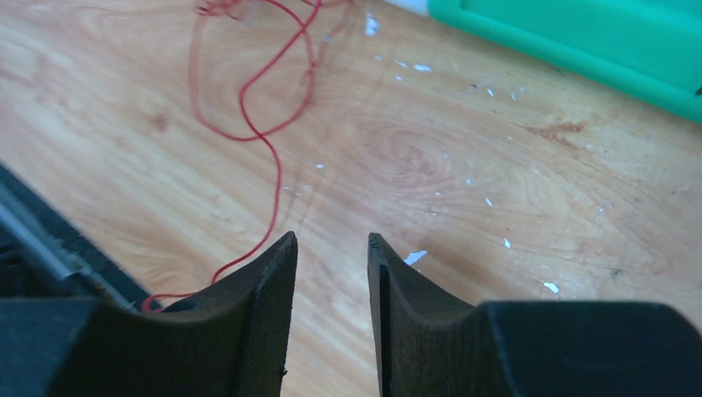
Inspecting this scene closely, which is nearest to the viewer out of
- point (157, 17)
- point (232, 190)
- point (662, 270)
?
point (662, 270)

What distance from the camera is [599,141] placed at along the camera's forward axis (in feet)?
0.514

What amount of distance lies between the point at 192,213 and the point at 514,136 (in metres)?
0.209

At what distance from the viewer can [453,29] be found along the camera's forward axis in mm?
186

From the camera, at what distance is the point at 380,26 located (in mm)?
203

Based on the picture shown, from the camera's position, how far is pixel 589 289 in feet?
0.505

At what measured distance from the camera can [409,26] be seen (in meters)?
0.196

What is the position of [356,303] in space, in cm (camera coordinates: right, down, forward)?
(0.5, 5.9, 19.6)

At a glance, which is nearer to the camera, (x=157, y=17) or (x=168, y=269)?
(x=168, y=269)

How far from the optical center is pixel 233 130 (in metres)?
0.240

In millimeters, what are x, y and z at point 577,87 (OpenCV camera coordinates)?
(105, -50, 162)

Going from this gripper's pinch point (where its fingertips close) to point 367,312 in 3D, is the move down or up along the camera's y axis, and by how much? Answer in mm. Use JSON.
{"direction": "down", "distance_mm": 43}

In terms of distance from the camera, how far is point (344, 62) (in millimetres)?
210

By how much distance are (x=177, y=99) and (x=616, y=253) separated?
0.931 feet

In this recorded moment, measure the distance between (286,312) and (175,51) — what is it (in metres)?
0.237

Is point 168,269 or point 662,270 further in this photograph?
point 168,269

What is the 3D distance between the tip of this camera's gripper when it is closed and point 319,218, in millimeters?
61

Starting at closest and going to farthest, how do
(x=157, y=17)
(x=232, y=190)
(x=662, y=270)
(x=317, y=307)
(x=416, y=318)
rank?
1. (x=416, y=318)
2. (x=662, y=270)
3. (x=317, y=307)
4. (x=232, y=190)
5. (x=157, y=17)

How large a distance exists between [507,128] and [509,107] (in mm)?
10

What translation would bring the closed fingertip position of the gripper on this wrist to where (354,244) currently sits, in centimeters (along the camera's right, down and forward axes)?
(1.0, 0.7, 5.0)

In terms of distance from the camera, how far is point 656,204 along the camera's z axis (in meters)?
0.147

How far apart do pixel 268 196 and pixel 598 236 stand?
17.5 centimetres

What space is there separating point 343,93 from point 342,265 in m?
0.100

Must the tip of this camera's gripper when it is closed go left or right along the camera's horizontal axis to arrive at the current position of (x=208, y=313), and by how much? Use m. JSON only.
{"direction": "left", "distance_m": 0.021}

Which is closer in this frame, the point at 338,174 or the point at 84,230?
the point at 338,174

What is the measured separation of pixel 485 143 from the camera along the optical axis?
17.6 centimetres

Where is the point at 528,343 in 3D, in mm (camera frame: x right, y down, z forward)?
(16, 13, 32)
